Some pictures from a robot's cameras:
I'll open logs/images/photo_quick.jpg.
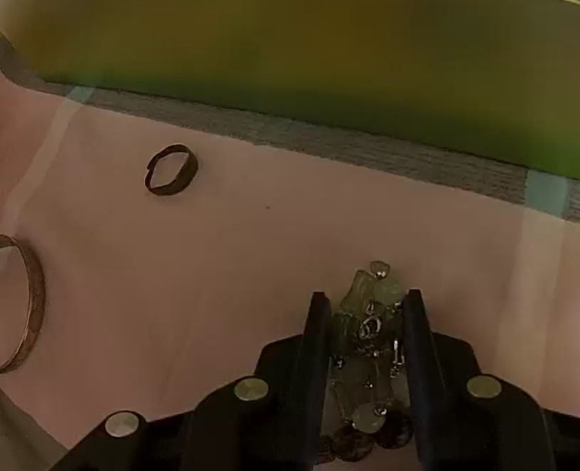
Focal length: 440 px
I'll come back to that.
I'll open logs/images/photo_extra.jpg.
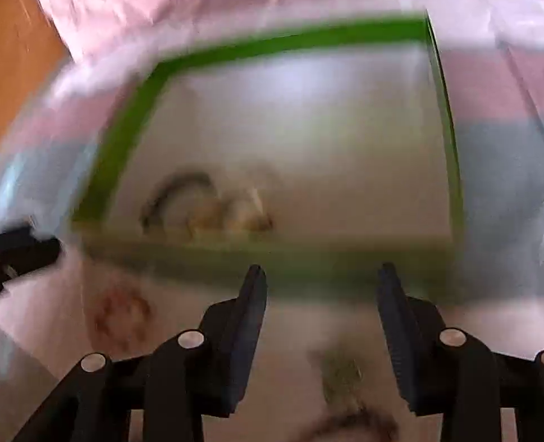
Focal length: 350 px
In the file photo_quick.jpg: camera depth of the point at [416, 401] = 0.08 meters
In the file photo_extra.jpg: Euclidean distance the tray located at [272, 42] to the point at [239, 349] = 0.28 meters
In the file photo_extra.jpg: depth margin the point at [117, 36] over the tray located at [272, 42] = 0.29 meters
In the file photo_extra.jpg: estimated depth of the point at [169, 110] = 0.36 meters
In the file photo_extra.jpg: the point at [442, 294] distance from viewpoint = 0.20 meters
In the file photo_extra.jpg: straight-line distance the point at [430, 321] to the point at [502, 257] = 0.15 meters
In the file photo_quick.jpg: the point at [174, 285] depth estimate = 0.14 meters
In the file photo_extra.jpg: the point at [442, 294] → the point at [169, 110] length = 0.32 meters
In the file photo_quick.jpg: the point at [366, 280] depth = 0.13 meters
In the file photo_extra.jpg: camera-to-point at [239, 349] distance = 0.09 meters
